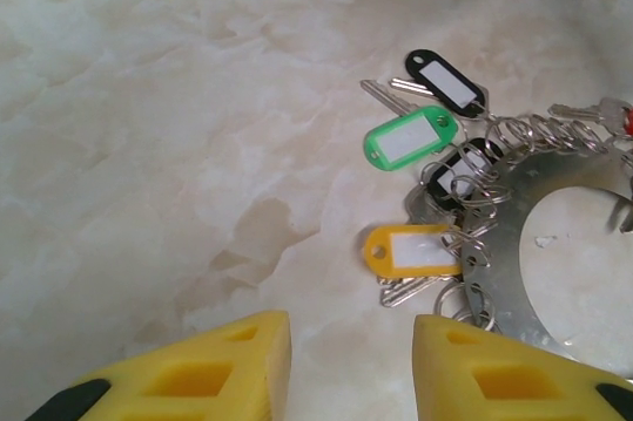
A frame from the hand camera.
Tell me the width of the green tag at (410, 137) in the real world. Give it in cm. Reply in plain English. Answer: About 2.3 cm across.
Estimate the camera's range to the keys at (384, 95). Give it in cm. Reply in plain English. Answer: I'd estimate 23.4 cm.
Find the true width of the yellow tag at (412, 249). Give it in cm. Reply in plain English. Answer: Just about 2.3 cm.
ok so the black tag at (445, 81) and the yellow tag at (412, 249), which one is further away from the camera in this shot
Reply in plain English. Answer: The black tag is the more distant one.
